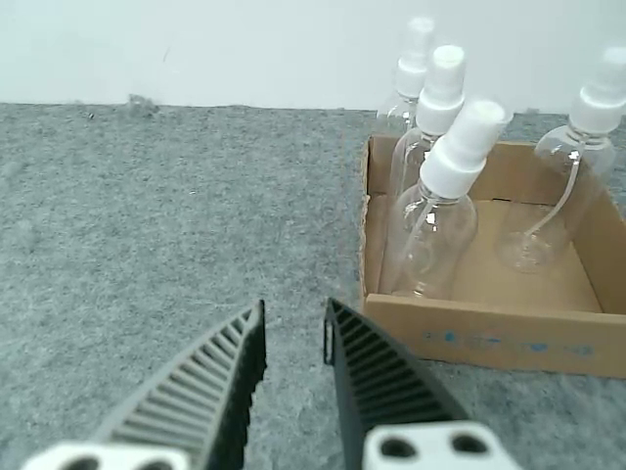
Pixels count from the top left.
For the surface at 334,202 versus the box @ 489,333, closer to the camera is the box @ 489,333.
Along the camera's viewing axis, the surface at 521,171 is 338 mm out.
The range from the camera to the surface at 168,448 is 73 mm.
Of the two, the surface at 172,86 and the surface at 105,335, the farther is the surface at 172,86.
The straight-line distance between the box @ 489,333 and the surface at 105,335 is 219 mm.
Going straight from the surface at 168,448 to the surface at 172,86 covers 427 mm.
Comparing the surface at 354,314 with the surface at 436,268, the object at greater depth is the surface at 436,268.
